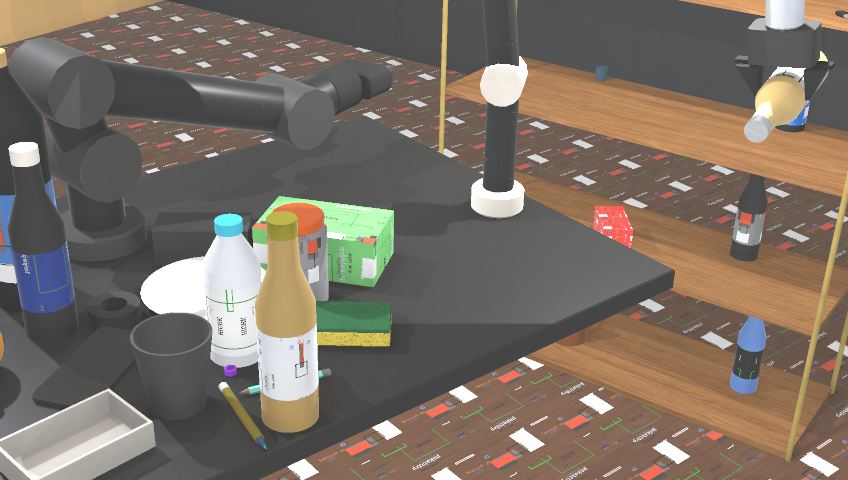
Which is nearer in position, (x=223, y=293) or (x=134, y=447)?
(x=134, y=447)

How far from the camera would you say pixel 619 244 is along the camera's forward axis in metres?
1.507

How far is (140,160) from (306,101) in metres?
0.268

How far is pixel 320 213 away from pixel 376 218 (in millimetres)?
133

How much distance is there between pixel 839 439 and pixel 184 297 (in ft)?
5.283

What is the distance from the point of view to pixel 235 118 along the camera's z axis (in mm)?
1519

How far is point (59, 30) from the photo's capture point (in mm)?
4856

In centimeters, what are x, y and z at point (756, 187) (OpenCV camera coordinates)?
(70.9, -11.2, 233.8)

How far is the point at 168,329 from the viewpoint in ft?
3.813

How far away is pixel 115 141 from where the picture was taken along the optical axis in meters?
1.384

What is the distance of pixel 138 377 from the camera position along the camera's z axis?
120.6cm

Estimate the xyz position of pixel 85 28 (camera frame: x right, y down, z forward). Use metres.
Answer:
(-1.510, -0.943, 4.890)

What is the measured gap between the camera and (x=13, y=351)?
49.05 inches

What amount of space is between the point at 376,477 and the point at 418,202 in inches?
32.41

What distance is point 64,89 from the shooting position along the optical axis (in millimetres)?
1306

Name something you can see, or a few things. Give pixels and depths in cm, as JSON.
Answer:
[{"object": "phone", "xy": [89, 369], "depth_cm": 120.3}]

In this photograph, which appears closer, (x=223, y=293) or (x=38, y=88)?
(x=223, y=293)

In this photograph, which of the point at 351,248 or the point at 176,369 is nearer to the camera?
the point at 176,369
